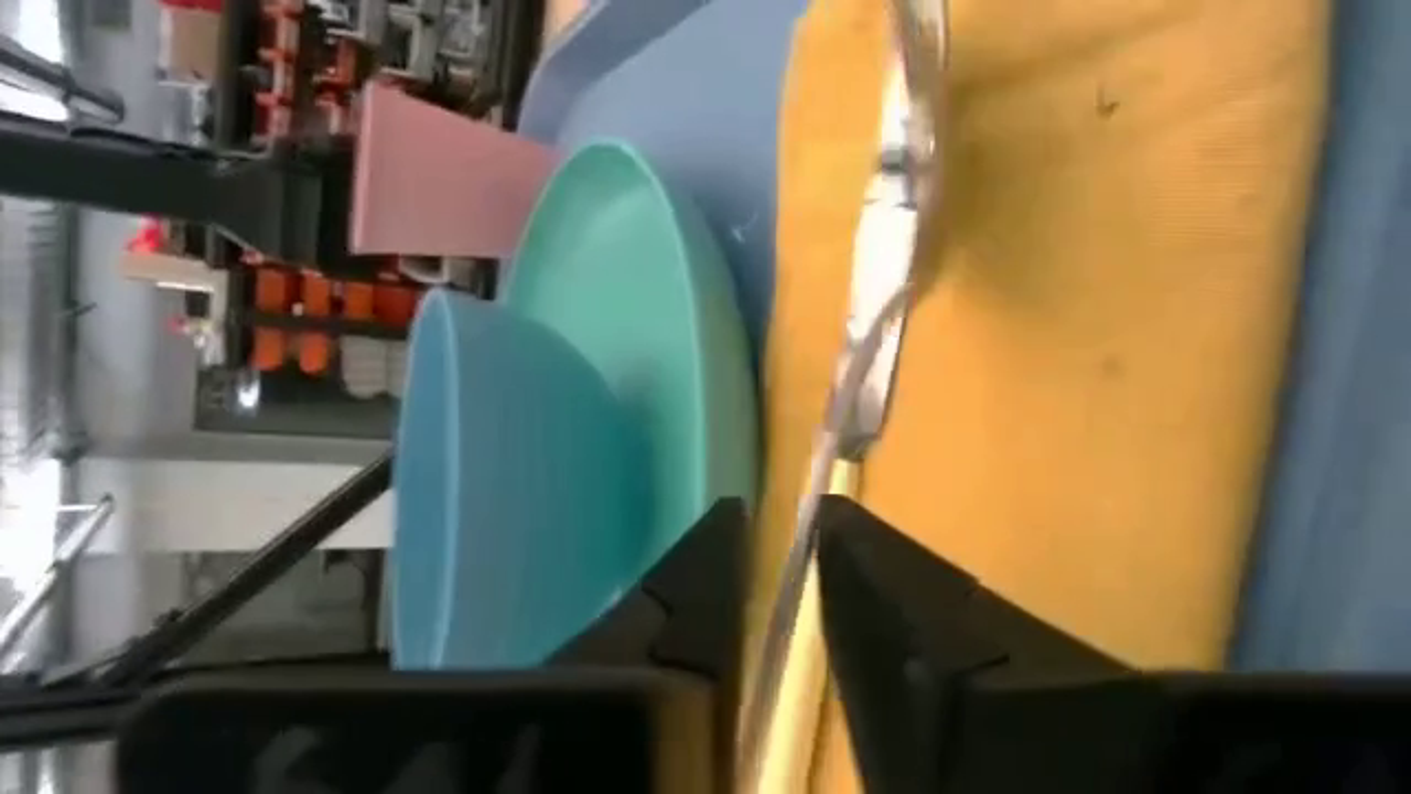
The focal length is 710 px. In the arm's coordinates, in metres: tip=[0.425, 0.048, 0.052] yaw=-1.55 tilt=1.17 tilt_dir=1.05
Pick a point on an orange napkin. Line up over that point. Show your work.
Orange napkin: pixel (1065, 466)
Spot straight below the gripper: (997, 517)
Offset right in the image ≈ 0.014 m
Offset up in the image ≈ 0.009 m
Image right, in the arm's axes = (cos(yaw), sin(yaw)) = (cos(-1.55), sin(-1.55)) = (0.021, -1.000)
Image up, in the arm's axes = (-sin(yaw), cos(yaw)) = (1.000, 0.021)
Move = offset right × image right + offset up × image up = 0.014 × (0.021, -1.000) + 0.009 × (1.000, 0.021) = (0.009, -0.014) m
New position = tip + move = (0.425, 0.048) + (0.009, -0.014) = (0.434, 0.034) m
Distance to move = √(0.009² + (-0.014)²) = 0.017 m
Lined up to begin with (within 0.02 m)? 0.017 < 0.02, so yes
